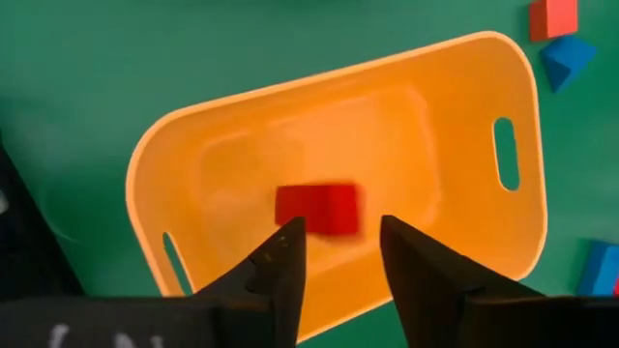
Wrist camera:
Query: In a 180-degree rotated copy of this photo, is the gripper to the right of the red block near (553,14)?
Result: yes
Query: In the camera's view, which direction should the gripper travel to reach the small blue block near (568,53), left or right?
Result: right
